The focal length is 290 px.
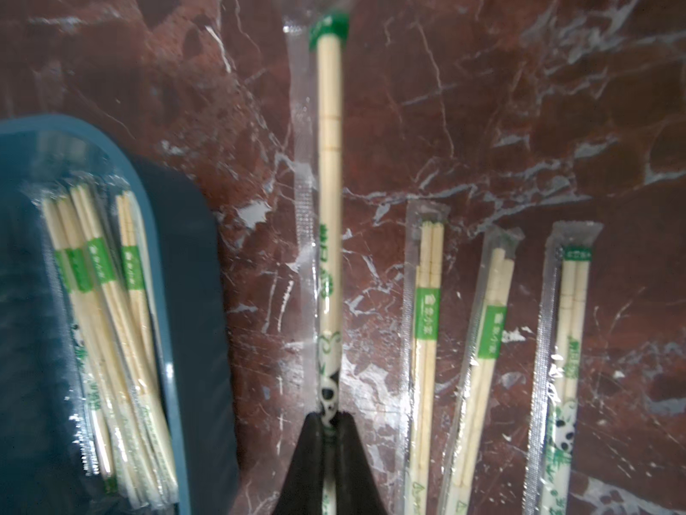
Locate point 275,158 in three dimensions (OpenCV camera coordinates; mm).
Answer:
(-40, -54, 168)

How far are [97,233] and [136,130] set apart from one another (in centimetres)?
6.7

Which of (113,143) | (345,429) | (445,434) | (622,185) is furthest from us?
(445,434)

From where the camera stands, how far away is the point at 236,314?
18.3 cm

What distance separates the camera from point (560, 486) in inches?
6.20

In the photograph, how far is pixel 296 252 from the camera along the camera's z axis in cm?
17.2

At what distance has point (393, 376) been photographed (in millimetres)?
171

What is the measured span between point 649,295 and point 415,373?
0.117m

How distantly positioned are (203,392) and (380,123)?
0.527 ft

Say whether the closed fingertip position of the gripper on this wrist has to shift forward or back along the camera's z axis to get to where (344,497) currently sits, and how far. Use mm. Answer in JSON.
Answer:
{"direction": "back", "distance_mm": 30}

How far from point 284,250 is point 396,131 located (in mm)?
89

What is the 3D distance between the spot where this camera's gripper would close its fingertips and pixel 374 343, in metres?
0.079

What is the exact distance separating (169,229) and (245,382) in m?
0.109

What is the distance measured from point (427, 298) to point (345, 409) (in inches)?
3.26

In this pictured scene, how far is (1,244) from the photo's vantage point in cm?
17.8

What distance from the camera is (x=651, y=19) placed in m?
0.136

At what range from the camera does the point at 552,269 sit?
151 millimetres

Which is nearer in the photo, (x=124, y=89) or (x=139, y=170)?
(x=139, y=170)

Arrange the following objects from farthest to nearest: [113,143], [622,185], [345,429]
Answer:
[622,185] > [113,143] > [345,429]

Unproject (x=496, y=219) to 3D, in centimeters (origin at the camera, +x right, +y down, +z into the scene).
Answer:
(7.9, -1.8, 15.4)

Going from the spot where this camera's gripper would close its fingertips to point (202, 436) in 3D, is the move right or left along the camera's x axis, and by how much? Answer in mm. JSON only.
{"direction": "left", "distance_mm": 66}

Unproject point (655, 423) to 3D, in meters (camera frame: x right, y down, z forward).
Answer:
(0.157, 0.078, 0.153)

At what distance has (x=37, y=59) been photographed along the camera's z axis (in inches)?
7.33

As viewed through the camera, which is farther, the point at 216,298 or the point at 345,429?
the point at 216,298

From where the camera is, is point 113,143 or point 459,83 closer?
point 113,143

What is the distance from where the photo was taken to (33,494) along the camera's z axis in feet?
0.624

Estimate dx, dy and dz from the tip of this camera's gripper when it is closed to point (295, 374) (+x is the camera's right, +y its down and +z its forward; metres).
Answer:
(-0.026, 0.018, 0.086)
